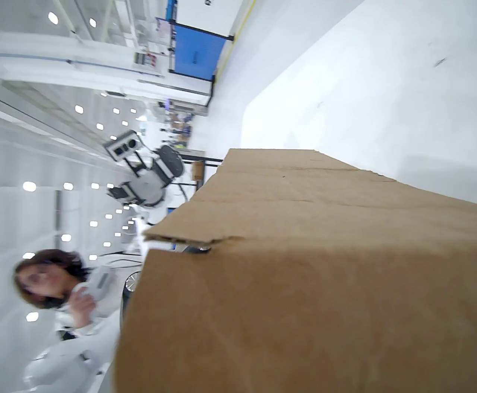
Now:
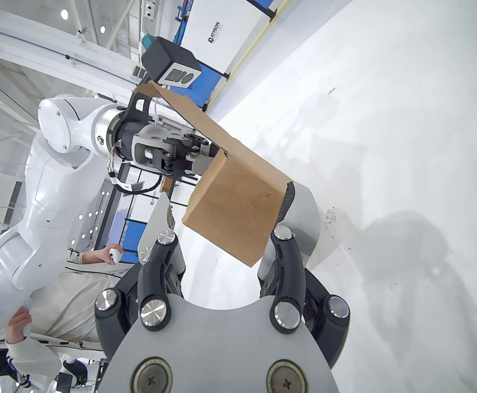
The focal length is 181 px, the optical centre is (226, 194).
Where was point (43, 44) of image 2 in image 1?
[42, 54]
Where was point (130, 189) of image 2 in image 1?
moved
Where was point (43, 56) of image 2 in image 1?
[45, 66]
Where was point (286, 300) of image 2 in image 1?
on the gripper
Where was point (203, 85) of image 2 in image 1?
[208, 53]
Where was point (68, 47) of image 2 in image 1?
[66, 50]
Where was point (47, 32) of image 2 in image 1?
[43, 40]
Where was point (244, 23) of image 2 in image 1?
out of view
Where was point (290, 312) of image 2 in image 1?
moved
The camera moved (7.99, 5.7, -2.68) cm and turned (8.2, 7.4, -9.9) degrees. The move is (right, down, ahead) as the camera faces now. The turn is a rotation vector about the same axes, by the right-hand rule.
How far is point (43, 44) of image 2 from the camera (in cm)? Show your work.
Same point in image 1: (42, 54)
Lens distortion: too large to triangulate
Depth ≈ 254.7 cm
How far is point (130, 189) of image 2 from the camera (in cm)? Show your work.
Same point in image 1: it moved, so can't triangulate
Depth ≈ 25.0 cm
